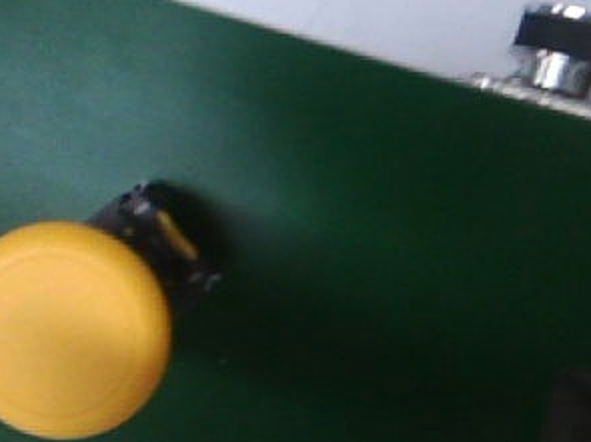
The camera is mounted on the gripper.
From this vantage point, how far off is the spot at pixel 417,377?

241 mm.

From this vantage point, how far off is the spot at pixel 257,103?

233 mm.

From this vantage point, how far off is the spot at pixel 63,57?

232 mm.

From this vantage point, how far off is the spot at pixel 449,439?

243 mm.

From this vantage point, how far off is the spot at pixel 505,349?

240 mm.

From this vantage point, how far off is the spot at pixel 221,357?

241 mm.

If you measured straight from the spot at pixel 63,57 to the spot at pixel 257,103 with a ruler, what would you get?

48 mm.

